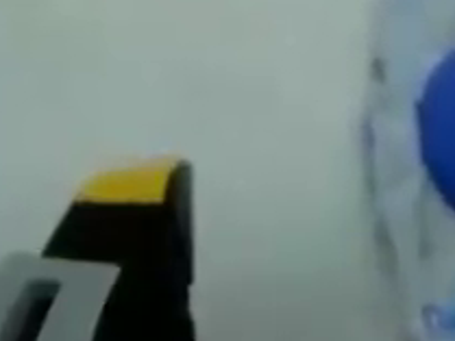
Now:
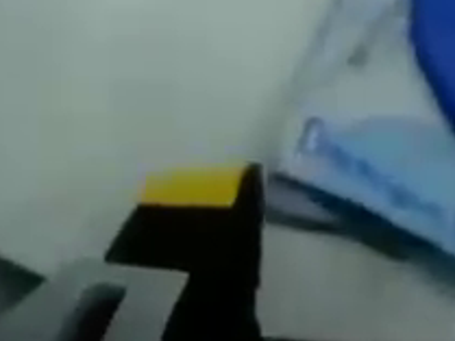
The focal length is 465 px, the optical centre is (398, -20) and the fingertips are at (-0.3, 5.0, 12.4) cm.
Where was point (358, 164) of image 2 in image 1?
out of view
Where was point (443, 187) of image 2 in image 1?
out of view
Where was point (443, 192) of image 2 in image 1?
out of view
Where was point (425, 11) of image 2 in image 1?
[446, 175]
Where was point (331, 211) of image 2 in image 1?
out of view
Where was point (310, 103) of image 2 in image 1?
[413, 297]
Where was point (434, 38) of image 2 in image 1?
out of view
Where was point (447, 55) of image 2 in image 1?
out of view
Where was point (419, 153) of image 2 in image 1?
out of view
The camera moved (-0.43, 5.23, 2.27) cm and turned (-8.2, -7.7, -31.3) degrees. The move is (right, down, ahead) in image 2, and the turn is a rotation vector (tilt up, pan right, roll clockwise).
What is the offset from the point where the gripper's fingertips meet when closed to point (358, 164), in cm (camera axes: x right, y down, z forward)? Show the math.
Match in image 1: out of view, so can't triangulate
Estimated depth ≈ 13.6 cm
Right of the camera ≈ -1.3 cm
Down from the camera ≈ 5.7 cm
From the fingertips = (right, down, depth) − fingertips = (-1.3, 5.7, 13.6) − (-0.3, 5.0, 12.4) = (-1.0, 0.7, 1.2) cm
Would the fingertips close on that exact spot? maybe
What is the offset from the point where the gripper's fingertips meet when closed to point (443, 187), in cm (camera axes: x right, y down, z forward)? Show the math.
Match in image 1: out of view, so can't triangulate
Estimated depth ≈ 14.8 cm
Right of the camera ≈ 1.5 cm
Down from the camera ≈ 7.2 cm
From the fingertips = (right, down, depth) − fingertips = (1.5, 7.2, 14.8) − (-0.3, 5.0, 12.4) = (1.8, 2.2, 2.4) cm
Would the fingertips close on that exact spot? no
